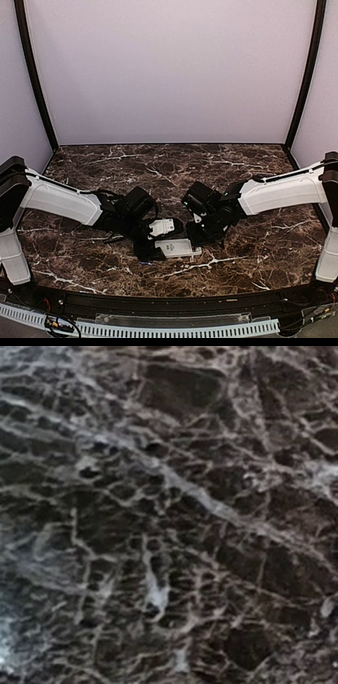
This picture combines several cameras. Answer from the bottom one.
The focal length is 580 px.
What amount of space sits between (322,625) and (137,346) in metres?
0.056

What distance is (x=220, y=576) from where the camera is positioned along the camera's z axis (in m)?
0.097

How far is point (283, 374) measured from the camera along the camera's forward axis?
0.304 feet

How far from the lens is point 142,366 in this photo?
92mm

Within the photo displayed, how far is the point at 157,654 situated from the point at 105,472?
32 millimetres

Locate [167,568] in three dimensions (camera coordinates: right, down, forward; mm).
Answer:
(0, 9, 96)

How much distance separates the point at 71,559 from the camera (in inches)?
3.76

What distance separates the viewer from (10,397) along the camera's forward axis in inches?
3.59

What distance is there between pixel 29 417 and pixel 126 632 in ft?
0.130

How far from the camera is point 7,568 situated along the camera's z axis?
0.095m

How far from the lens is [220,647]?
9.9 cm

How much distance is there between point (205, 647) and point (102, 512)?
29 millimetres

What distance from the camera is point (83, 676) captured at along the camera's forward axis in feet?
0.324

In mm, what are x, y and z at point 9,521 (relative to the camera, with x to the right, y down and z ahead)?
(-27, 1, 94)

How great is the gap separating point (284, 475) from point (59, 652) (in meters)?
0.049

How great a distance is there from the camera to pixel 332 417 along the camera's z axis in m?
0.094

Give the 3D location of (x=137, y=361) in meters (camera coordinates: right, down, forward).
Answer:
(-0.004, -0.024, 0.091)
